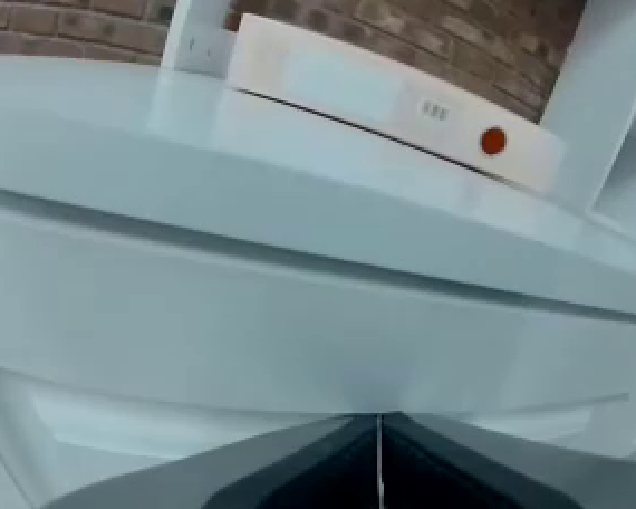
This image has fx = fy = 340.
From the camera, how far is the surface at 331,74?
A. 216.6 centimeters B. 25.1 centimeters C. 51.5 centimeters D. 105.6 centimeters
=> B
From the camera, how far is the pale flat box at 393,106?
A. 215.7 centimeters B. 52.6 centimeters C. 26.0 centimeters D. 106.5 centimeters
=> C
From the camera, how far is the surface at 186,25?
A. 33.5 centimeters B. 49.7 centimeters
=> A
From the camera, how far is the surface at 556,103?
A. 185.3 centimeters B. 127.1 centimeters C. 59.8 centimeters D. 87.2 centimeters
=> C
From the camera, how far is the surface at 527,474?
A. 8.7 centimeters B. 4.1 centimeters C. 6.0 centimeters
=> C
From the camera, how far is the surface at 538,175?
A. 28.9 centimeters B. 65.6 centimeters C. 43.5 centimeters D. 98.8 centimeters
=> A
